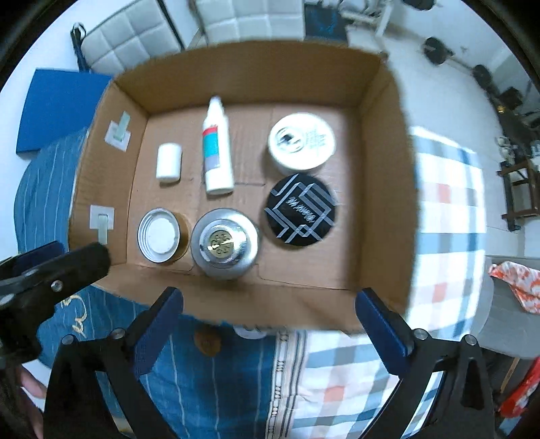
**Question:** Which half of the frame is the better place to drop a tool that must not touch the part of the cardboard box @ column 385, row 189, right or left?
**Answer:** left

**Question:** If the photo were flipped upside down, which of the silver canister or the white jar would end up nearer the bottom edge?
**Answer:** the white jar

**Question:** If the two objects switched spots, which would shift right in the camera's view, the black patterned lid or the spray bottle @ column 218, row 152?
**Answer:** the spray bottle

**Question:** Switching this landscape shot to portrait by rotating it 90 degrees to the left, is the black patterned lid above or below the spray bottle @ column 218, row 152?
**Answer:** above

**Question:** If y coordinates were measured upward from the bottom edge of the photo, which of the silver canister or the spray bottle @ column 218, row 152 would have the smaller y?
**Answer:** the silver canister

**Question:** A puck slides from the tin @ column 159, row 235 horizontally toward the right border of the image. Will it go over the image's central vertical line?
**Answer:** yes

